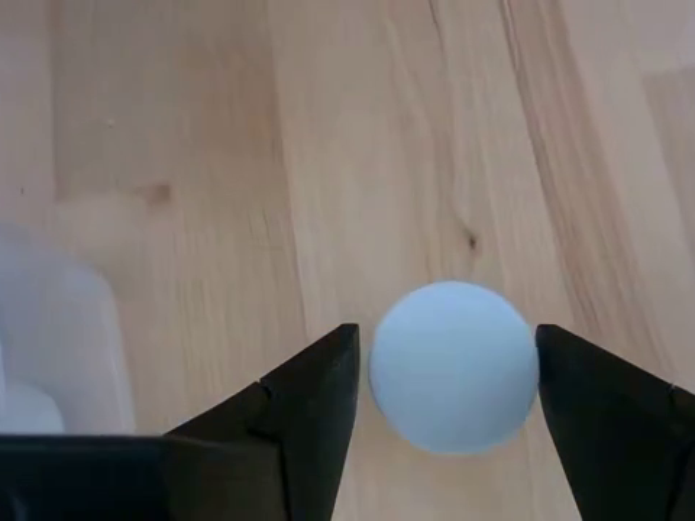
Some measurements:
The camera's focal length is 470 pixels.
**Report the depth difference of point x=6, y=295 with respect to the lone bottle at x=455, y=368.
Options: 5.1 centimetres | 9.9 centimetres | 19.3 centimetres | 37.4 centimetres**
9.9 centimetres

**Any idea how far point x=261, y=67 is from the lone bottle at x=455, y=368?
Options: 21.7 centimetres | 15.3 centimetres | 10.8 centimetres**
15.3 centimetres

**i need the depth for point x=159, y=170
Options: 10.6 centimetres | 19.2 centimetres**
19.2 centimetres

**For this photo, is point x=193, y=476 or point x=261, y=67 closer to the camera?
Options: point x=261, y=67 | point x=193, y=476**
point x=193, y=476

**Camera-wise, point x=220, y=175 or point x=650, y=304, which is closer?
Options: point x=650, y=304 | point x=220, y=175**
point x=650, y=304

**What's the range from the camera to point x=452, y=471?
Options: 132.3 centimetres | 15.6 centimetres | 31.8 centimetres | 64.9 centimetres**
15.6 centimetres

